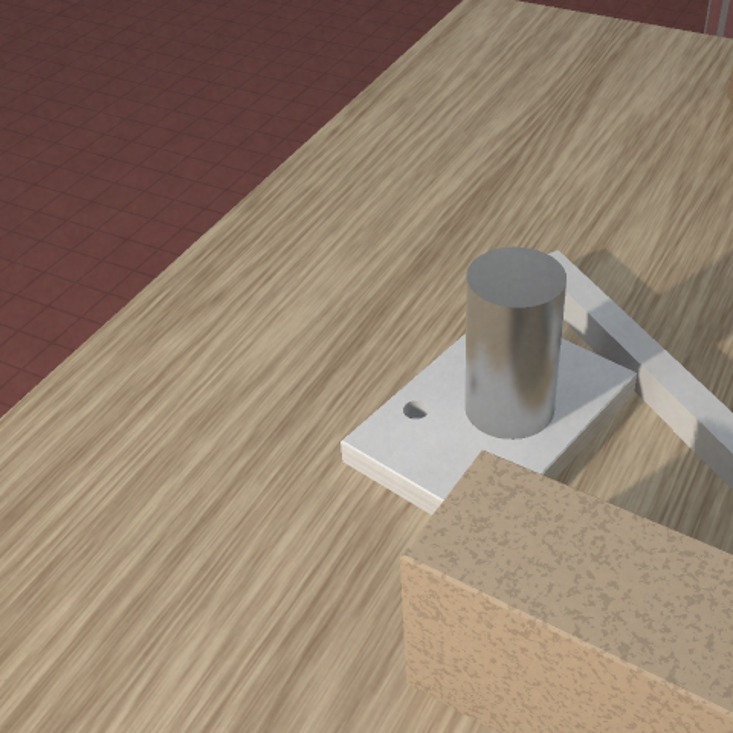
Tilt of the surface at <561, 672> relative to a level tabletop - 90 degrees
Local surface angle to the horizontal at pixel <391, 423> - 0 degrees
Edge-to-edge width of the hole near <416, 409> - 0.9 cm
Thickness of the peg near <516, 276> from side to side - 3.0 cm
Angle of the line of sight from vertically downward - 48 degrees
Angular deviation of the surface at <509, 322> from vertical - 0 degrees
